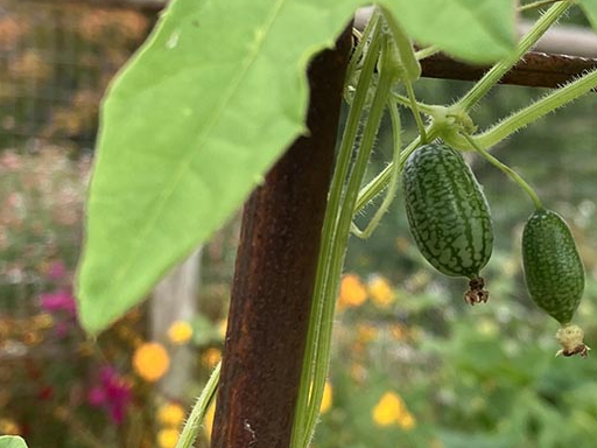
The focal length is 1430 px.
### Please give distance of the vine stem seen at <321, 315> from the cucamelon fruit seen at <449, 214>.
Straight line: 2.8 cm.

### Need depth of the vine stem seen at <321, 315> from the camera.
Maybe 24.7 cm.

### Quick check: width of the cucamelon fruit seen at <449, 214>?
I'd say 1.4 cm.

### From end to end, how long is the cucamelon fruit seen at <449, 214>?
I'd say 2.9 cm.

